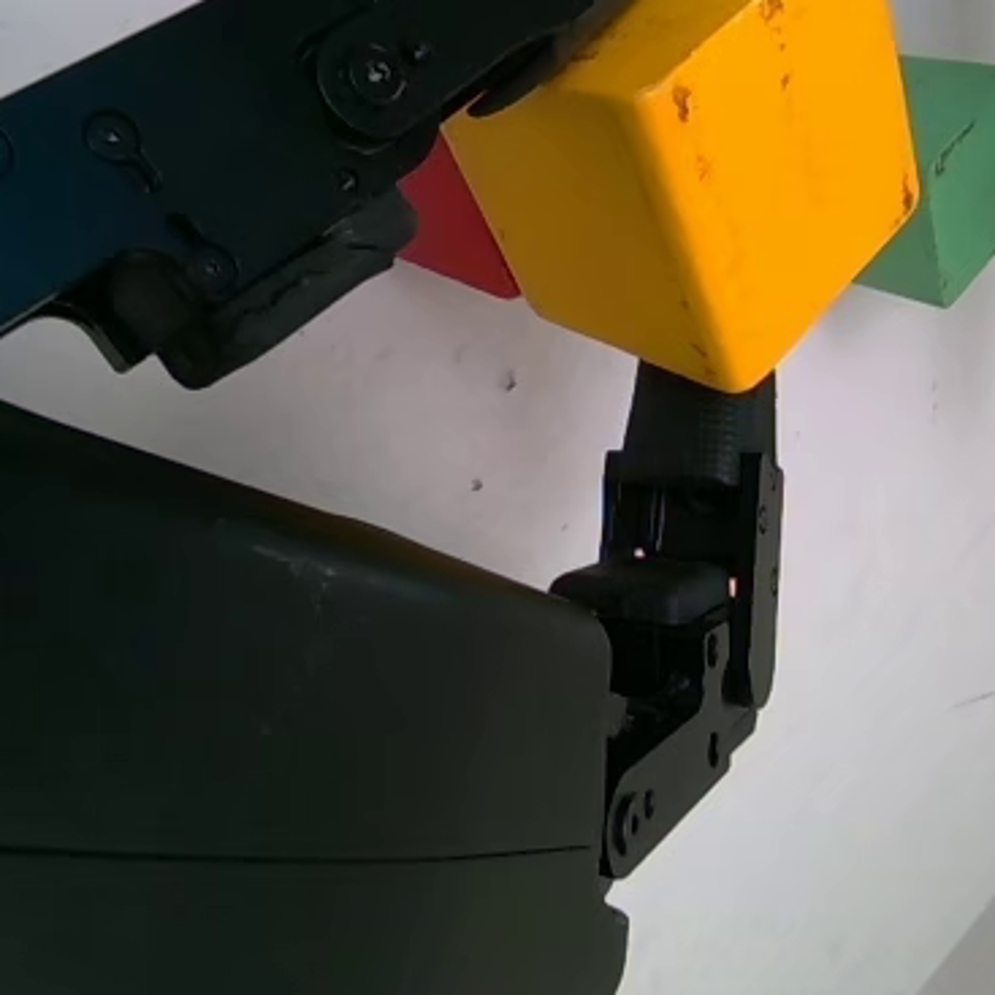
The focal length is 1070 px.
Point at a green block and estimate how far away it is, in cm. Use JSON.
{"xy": [966, 107], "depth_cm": 26.2}
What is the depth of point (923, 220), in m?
0.26
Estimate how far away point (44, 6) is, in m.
0.16
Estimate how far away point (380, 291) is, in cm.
21.5
